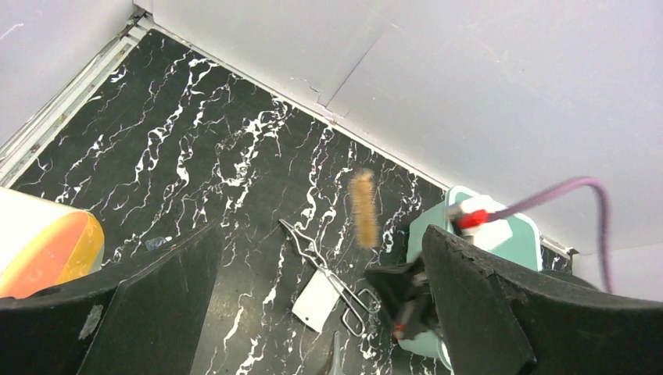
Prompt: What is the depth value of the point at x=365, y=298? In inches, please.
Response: 23.4 inches

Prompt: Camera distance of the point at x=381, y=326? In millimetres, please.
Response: 588 millimetres

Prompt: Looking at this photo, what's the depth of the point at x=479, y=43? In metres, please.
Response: 0.504 metres

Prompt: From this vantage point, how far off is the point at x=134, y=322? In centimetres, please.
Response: 8.2 centimetres

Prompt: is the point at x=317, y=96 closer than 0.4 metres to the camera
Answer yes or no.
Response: no

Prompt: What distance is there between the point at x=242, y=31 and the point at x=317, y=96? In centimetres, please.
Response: 18.0 centimetres

